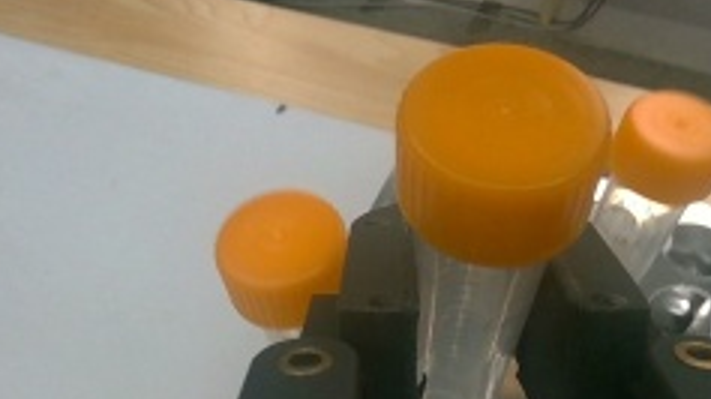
<question>Which direction of camera yaw, right or left, would bring the orange cap seen at column 502, row 109 closer to the middle of the image?</question>
<answer>Right</answer>
<question>If I put my fingers on the left side of the orange-capped tube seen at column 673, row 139, from the camera's view, are they between the orange-capped tube and the orange cap seen at column 502, row 109?</question>
<answer>Yes</answer>
<question>To lose sight of the orange-capped tube as quickly as possible by panning, which way should the camera go, right or left?</question>
<answer>Left</answer>
<question>With depth measured from the camera, does `depth(the orange-capped tube) < depth(the orange cap seen at column 502, row 109)` hold?</question>
<answer>No</answer>
<question>With two side-by-side cameras at this spot, which would have the bigger pixel offset between views: the orange-capped tube or the orange cap seen at column 502, row 109?</question>
<answer>The orange cap</answer>
